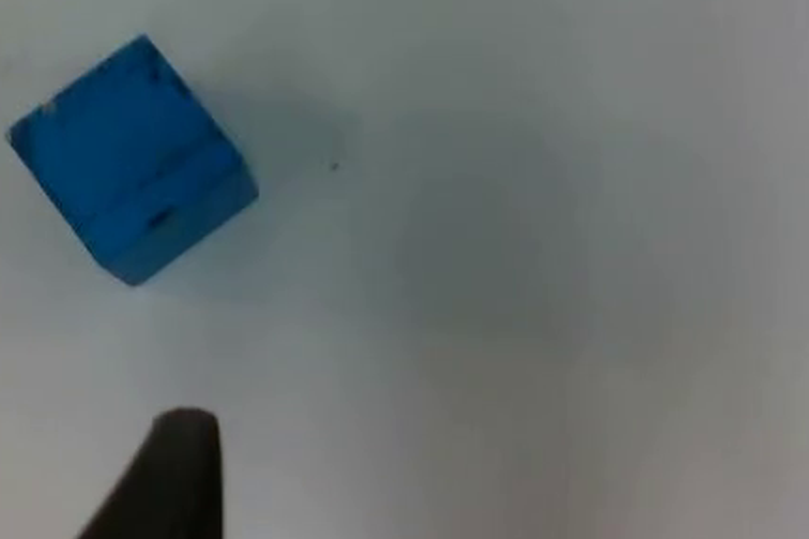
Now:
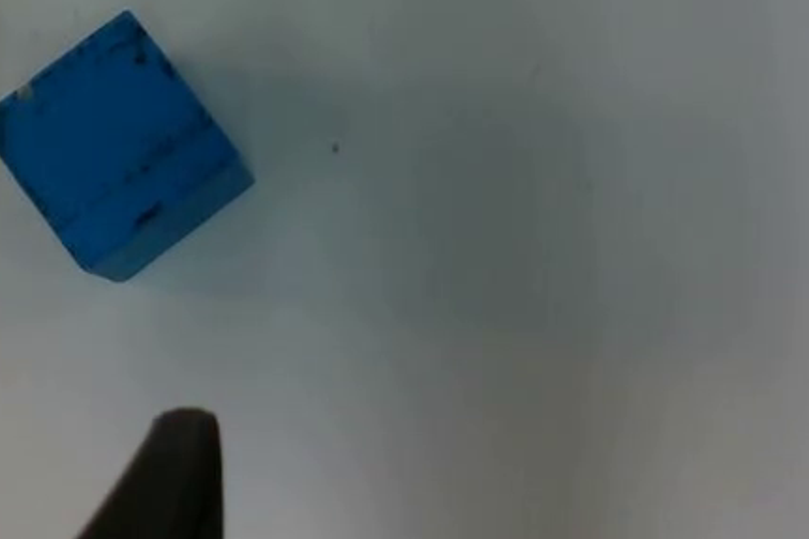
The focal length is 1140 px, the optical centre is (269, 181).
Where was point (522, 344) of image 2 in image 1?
[510, 345]
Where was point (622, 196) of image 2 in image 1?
[600, 207]
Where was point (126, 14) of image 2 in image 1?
[142, 37]
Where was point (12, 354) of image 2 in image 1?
[33, 357]
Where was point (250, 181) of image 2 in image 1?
[256, 194]
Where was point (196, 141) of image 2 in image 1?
[205, 150]
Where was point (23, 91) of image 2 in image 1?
[47, 105]
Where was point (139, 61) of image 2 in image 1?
[154, 79]
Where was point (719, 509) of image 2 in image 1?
[697, 499]
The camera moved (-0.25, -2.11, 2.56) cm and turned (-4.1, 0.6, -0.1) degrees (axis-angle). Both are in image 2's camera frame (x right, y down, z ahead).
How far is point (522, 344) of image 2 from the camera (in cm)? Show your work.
Match in image 1: (510, 345)
Lens distortion: small
Without the rotation = (510, 345) rotated by (4.1, -0.6, 0.1) degrees = (496, 263)
Parallax in y = 263 − 344 = -81 px
Pixels from centre = 263 − 181 = 82 px
Depth = (focal length × move down − pixels from centre × move ahead) / parallax = (1140 × (-2.11) − 82 × 2.56) / (-81) = (-2405.4 − 209.92) / (-81) = -2615.32 / (-81) = 32.3 cm
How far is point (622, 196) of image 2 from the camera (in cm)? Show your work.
Match in image 1: (600, 207)
Lens distortion: small
Without the rotation = (600, 207) rotated by (4.1, -0.6, 0.1) degrees = (587, 126)
Parallax in y = 126 − 196 = -70 px
Pixels from centre = 126 − 181 = -55 px
Depth = (focal length × move down − pixels from centre × move ahead) / parallax = (1140 × (-2.11) − (-55) × 2.56) / (-70) = (-2405.4 − (-140.8)) / (-70) = -2264.6 / (-70) = 32.4 cm
